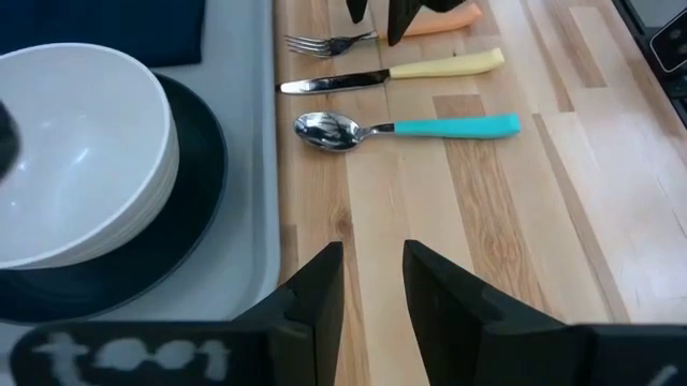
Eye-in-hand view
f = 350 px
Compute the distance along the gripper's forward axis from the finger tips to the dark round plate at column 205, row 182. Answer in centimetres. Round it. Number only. 14
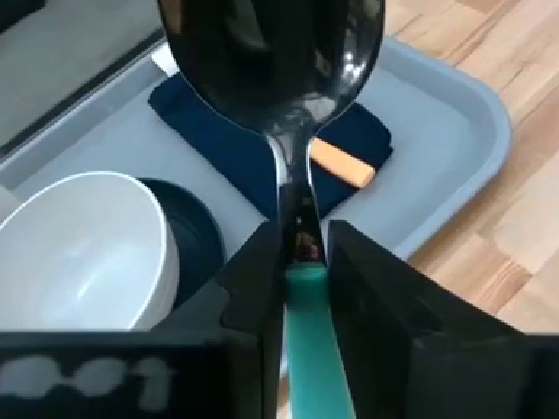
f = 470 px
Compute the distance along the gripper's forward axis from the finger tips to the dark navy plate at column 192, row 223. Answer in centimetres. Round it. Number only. 22
